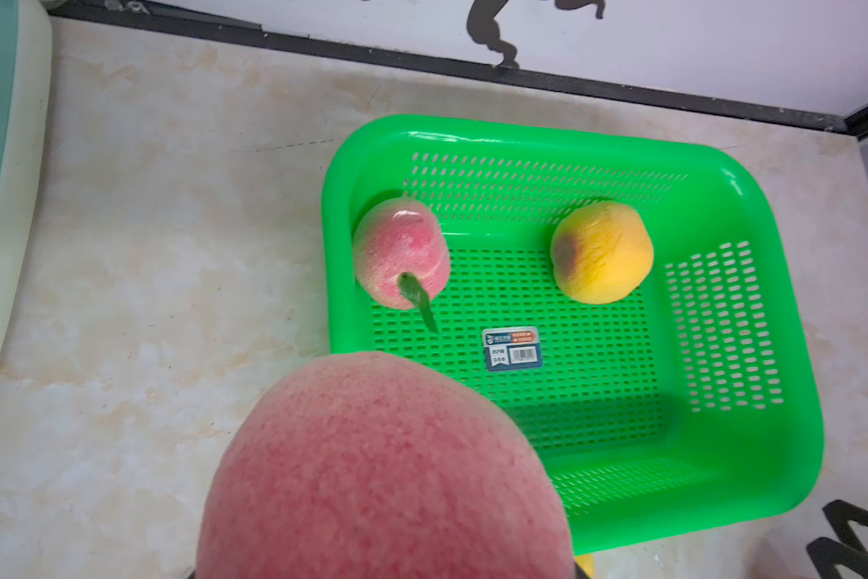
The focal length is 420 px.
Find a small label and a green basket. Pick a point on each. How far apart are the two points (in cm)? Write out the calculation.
Small label: pixel (511, 344), depth ≈ 35.7 cm
Green basket: pixel (667, 410), depth ≈ 39.0 cm
Gap in the image plane ≈ 16.4 cm
Depth gap = 39.0 − 35.7 = 3.3 cm
Straight-line distance = √(gap in the image plane² + depth gap²) = √(16.4² + 3.3²) = 16.7 cm
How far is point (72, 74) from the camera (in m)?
0.311
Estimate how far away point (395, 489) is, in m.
0.068
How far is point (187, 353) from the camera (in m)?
0.300
